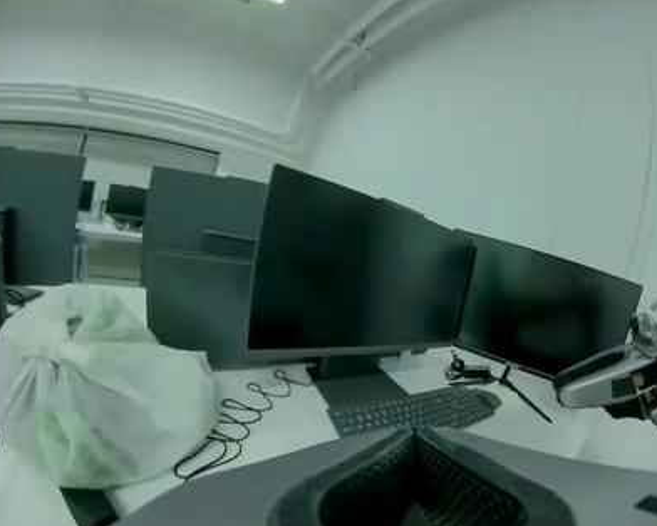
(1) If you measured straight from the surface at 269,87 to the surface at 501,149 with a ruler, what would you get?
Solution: Approx. 2.79 m
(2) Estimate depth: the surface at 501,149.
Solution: Approx. 0.94 m
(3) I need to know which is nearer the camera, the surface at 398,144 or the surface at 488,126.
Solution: The surface at 488,126
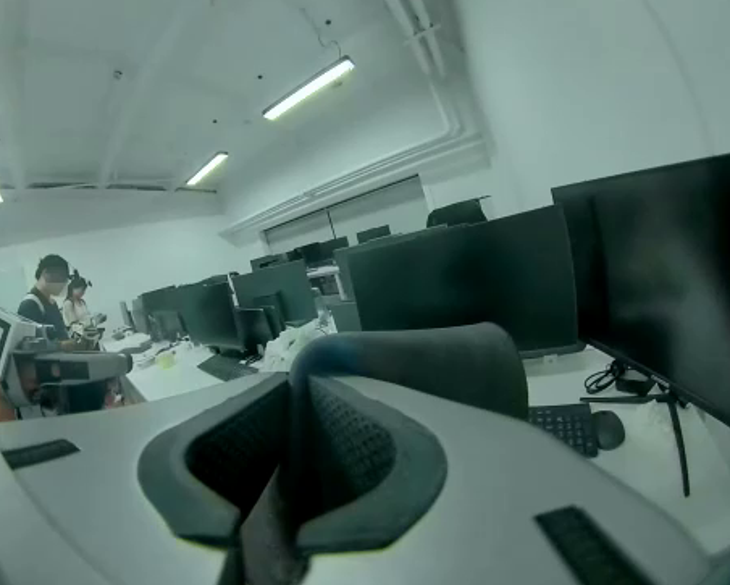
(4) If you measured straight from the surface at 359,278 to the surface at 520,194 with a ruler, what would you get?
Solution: Approx. 2.40 m
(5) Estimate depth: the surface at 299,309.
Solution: Approx. 1.27 m
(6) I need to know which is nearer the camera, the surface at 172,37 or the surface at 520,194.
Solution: The surface at 172,37
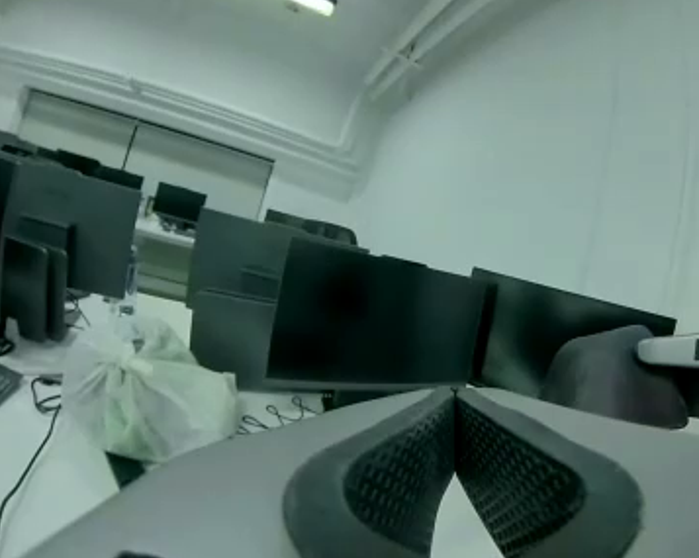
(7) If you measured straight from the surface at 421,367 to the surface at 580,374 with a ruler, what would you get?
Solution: Approx. 0.57 m
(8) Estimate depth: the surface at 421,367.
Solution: Approx. 0.75 m
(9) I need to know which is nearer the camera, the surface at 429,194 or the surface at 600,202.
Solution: The surface at 600,202
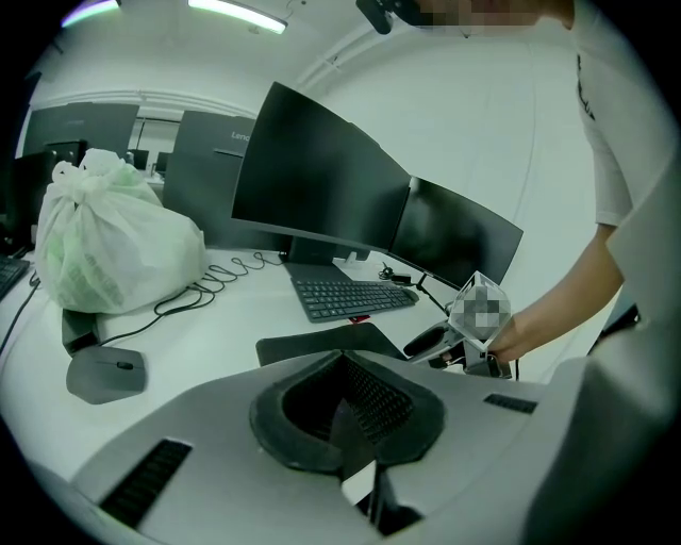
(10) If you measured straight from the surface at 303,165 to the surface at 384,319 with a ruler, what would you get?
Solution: Approx. 0.42 m
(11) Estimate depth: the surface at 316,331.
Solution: Approx. 0.28 m
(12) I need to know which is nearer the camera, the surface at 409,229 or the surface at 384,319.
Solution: The surface at 384,319
